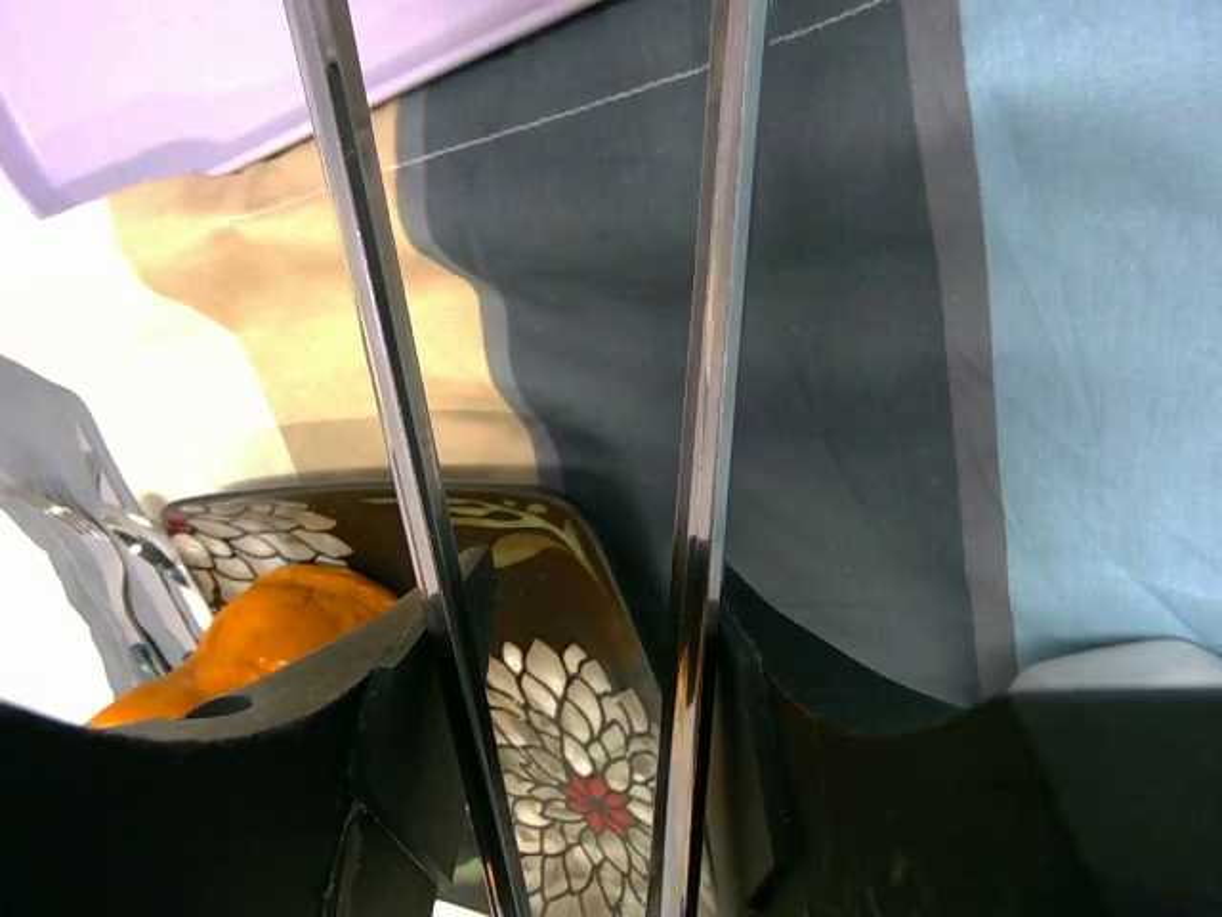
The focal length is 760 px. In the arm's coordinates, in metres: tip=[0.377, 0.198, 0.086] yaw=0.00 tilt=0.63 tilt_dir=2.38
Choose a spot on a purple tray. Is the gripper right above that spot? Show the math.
Purple tray: pixel (125, 94)
Spot straight below the gripper: (682, 466)
Gap right in the picture ≈ -0.175 m
Gap up in the picture ≈ 0.086 m
Picture right, in the arm's axes = (cos(yaw), sin(yaw)) = (cos(0.00), sin(0.00)) = (1.000, 0.000)
Picture up, in the arm's axes = (-sin(yaw), cos(yaw)) = (0.000, 1.000)
Move = gap right × picture right + gap up × picture up = -0.175 × (1.000, 0.000) + 0.086 × (0.000, 1.000) = (-0.175, 0.086) m
New position = tip + move = (0.377, 0.198) + (-0.175, 0.086) = (0.202, 0.284) m
Length of the move = √((-0.175)² + 0.086²) = 0.195 m
Lined up (within 0.02 m)? 0.195 ≥ 0.02, so no
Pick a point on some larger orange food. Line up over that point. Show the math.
Larger orange food: pixel (294, 610)
Spot straight below the gripper: (682, 466)
Gap right in the picture ≈ -0.120 m
Gap up in the picture ≈ -0.064 m
Picture right, in the arm's axes = (cos(yaw), sin(yaw)) = (cos(0.00), sin(0.00)) = (1.000, 0.000)
Picture up, in the arm's axes = (-sin(yaw), cos(yaw)) = (0.000, 1.000)
Move = gap right × picture right + gap up × picture up = -0.120 × (1.000, 0.000) + (-0.064) × (0.000, 1.000) = (-0.120, -0.064) m
New position = tip + move = (0.377, 0.198) + (-0.120, -0.064) = (0.257, 0.134) m
Length of the move = √((-0.120)² + (-0.064)²) = 0.136 m
Lined up before moving (within 0.02 m)? 0.136 ≥ 0.02, so no
